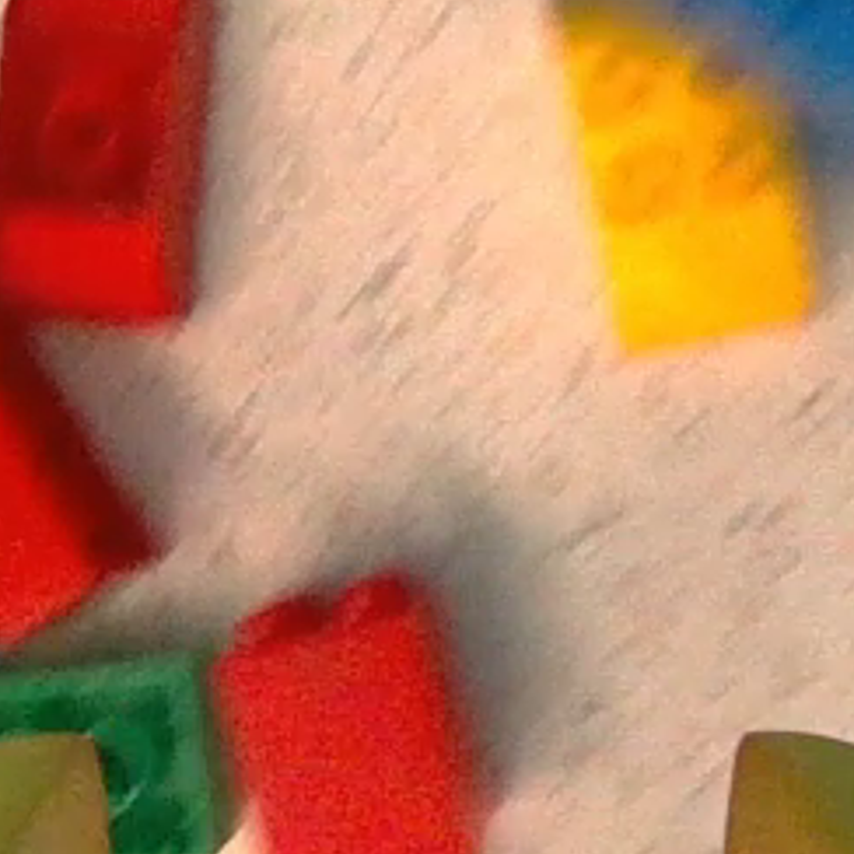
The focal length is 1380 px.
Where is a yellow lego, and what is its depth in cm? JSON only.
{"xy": [680, 183], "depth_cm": 21.1}
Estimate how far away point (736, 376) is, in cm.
22.6
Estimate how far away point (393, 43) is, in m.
0.241
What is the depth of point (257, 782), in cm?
20.4
